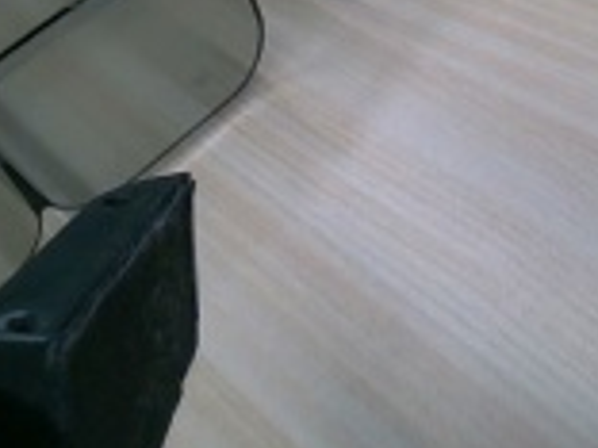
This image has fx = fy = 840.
The camera is separated from the surface at column 212, row 116 by 0.191 meters.
Measured from the camera, the closer of the surface at column 59, row 403 and the surface at column 584, row 78 is the surface at column 59, row 403.
In camera coordinates, the surface at column 504, row 82 has a depth of 0.173 meters.
From the viewpoint of this photo, the surface at column 147, row 139 is 0.185 meters away.
Seen from the camera, the surface at column 450, row 151 lies at a depth of 0.167 meters.
The estimated distance from the surface at column 504, row 82 to the surface at column 584, row 78 is 0.017 meters.
In camera coordinates, the surface at column 561, row 181 has a depth of 0.156 meters.
